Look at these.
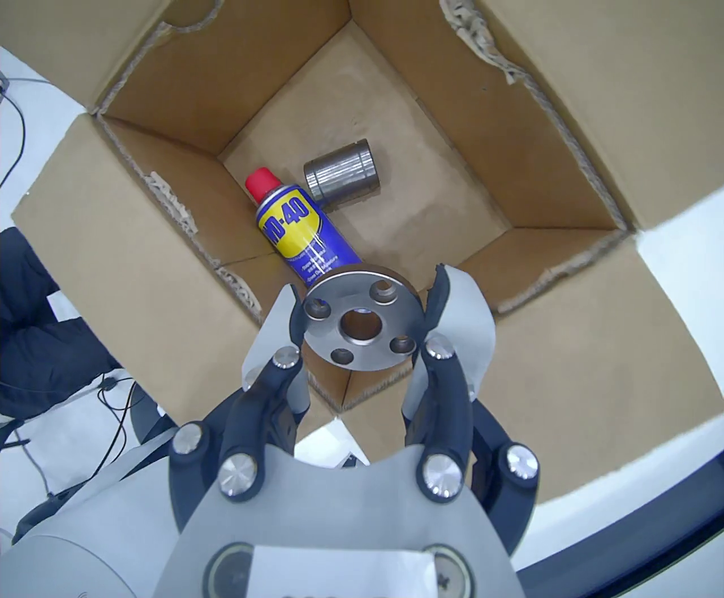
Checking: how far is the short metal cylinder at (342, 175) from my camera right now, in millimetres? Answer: Approximately 273mm
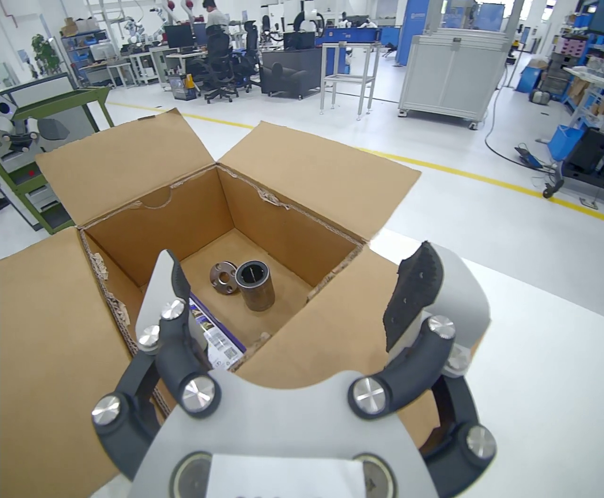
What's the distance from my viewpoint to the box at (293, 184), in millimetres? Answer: Approximately 318mm
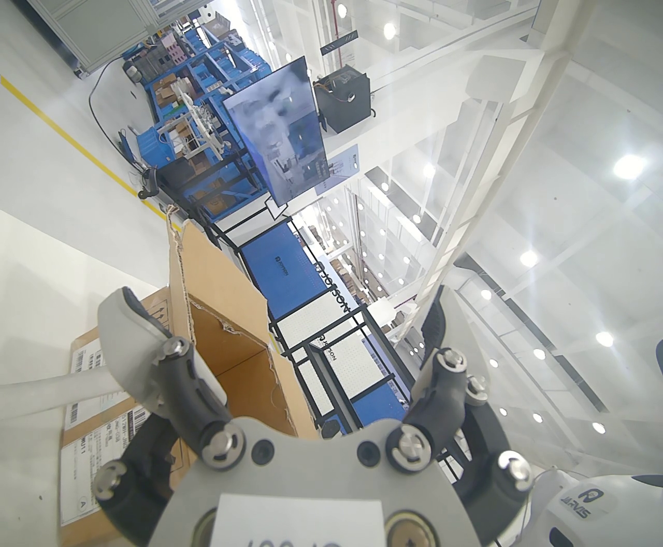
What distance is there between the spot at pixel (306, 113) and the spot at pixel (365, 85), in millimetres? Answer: Approximately 1558mm
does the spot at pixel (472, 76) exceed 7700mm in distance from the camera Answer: No
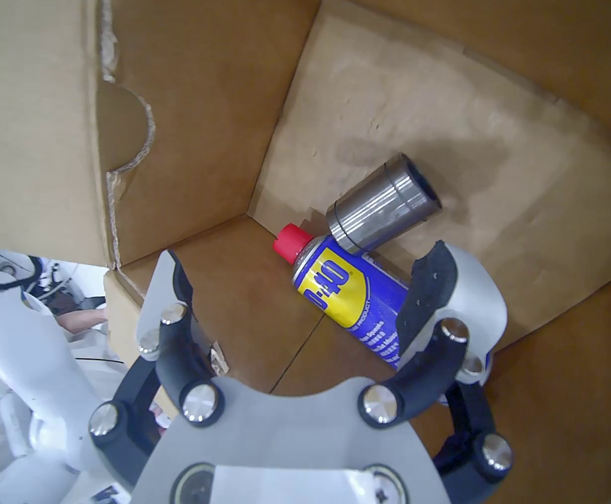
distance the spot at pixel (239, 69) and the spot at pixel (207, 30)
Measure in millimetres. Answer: Approximately 35mm
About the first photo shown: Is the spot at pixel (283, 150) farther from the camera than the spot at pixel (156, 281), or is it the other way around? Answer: The spot at pixel (283, 150)
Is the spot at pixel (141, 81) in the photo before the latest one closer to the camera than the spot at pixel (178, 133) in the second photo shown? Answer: No
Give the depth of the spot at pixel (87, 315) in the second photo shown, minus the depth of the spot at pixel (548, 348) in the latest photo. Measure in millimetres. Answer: 34mm
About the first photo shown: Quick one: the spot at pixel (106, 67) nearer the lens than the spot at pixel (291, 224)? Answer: Yes
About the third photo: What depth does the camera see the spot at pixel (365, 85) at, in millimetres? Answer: Approximately 3376mm
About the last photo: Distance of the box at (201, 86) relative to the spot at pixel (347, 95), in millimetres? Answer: Approximately 110mm
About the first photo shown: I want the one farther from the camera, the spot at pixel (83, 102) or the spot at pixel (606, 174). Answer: The spot at pixel (83, 102)
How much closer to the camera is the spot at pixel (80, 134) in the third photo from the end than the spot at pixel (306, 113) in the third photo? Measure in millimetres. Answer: 1174mm
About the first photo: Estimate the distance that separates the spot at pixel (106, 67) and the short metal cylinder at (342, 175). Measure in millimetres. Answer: Approximately 193mm
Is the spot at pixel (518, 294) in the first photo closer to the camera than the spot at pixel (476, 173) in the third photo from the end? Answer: Yes
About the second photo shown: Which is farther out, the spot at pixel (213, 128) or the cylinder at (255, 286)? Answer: The spot at pixel (213, 128)
